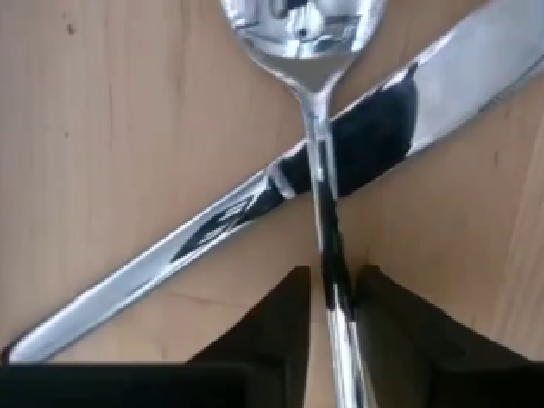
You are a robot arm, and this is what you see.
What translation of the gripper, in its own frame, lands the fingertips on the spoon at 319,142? left by 0.6 cm, up by 4.1 cm, back by 0.4 cm
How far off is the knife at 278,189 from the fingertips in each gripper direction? left by 1.7 cm, up by 2.8 cm, back by 0.1 cm
